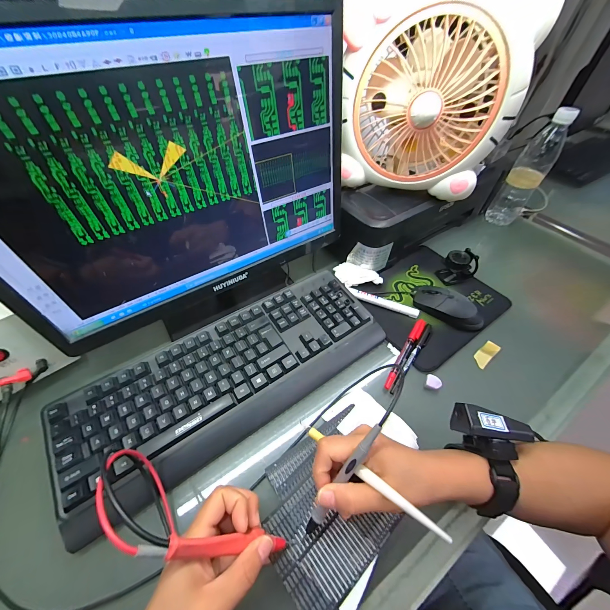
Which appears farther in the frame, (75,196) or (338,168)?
(338,168)

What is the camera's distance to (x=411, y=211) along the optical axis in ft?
1.462

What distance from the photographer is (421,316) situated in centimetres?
44.5

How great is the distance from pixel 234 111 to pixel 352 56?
0.643 ft

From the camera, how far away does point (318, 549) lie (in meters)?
0.249

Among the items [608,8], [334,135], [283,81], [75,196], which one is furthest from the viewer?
[608,8]

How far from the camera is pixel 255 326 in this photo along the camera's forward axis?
38.9 centimetres

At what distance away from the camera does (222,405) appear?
12.71 inches

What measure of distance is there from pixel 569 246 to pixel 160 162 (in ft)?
2.984

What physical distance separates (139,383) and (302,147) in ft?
1.246

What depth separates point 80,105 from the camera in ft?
0.722

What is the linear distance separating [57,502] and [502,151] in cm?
95.7

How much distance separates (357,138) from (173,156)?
0.921 ft

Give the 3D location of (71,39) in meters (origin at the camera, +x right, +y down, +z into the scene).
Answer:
(-0.182, -0.207, 0.200)

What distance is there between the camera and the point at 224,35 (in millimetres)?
245

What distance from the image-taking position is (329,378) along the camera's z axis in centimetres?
38.0

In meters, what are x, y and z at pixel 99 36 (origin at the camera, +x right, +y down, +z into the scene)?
(-0.165, -0.216, 0.207)

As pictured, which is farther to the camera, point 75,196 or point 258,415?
point 258,415

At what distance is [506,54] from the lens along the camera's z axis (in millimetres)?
318

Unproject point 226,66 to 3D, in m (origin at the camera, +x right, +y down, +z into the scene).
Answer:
(-0.079, -0.240, 0.258)

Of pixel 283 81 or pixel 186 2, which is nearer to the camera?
pixel 186 2

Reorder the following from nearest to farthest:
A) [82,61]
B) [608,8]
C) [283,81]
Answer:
[82,61] < [283,81] < [608,8]

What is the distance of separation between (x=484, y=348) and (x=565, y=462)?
17.9cm
